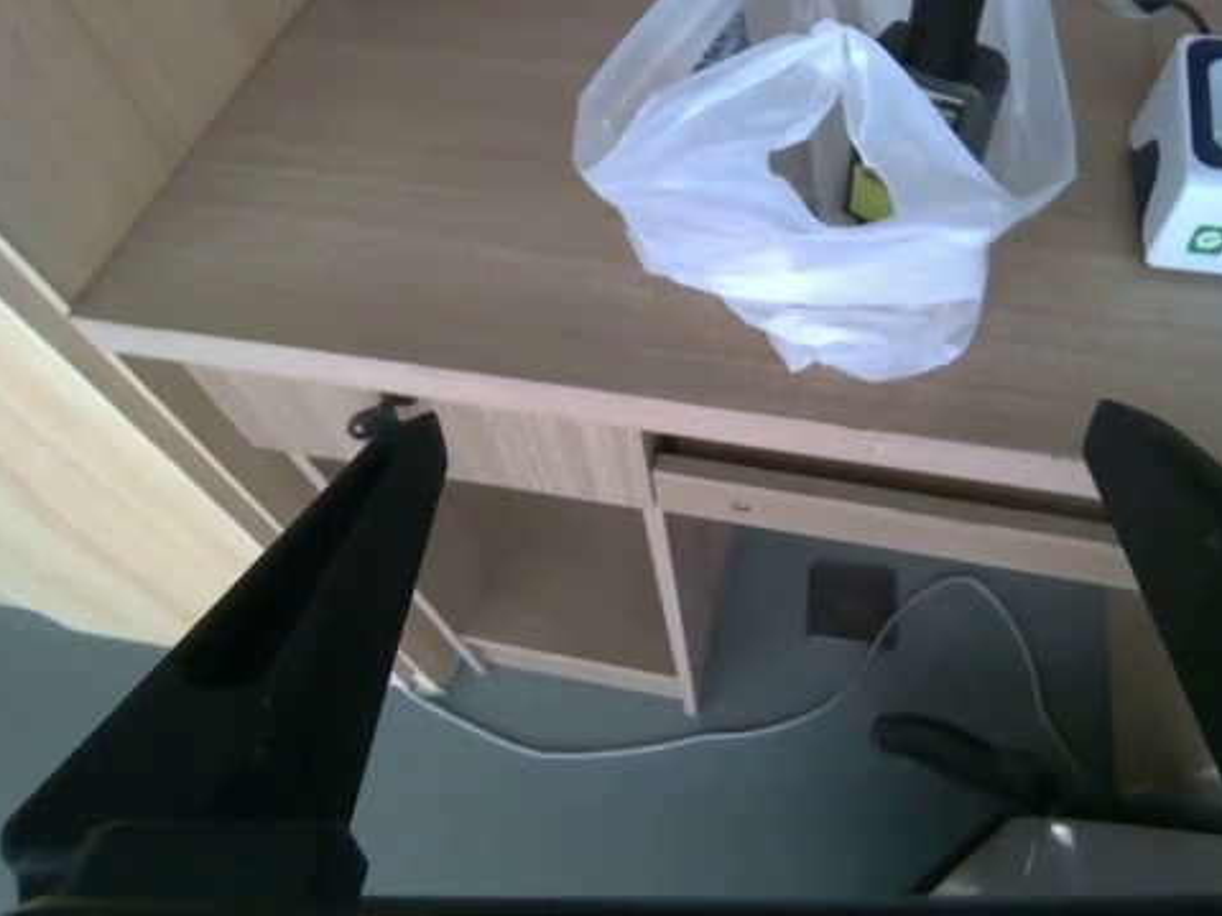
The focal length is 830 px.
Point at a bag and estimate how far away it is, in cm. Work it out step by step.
Position in the image: (863, 292)
Edge pixels: (593, 188), (1062, 188)
Size in the image = 1062 - 593 = 469 px
Physical size: about 22.6 cm
Distance = focal length * physical size / size in the image = 830 * 22.6 / 469 = 40.0 cm
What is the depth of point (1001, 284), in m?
0.442
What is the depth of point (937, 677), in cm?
103.8
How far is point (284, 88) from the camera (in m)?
0.553
